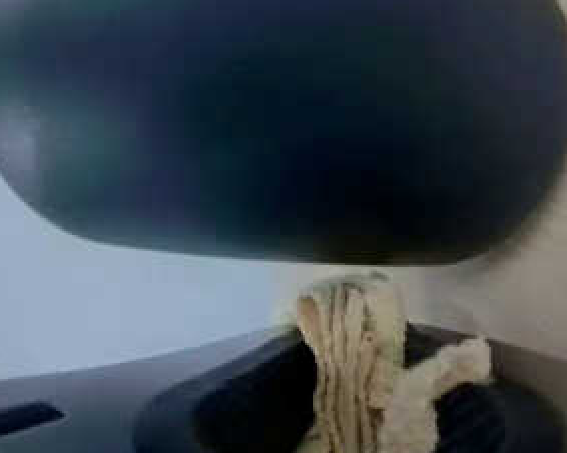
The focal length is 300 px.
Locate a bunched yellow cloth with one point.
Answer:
(349, 389)

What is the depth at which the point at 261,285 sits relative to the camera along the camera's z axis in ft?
3.83

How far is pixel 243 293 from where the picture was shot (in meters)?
1.17

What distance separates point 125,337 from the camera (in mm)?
1181

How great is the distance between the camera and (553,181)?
7.8cm

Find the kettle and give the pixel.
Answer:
[265,59]

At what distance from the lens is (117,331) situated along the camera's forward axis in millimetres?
1170

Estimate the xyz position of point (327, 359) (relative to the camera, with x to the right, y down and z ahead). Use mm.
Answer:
(13, 45, 99)

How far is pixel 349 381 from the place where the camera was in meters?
0.10

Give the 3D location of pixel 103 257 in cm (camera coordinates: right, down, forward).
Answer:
(-64.7, 12.5, 106.8)

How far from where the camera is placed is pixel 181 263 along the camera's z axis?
43.49 inches

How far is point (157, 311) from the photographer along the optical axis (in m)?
1.16
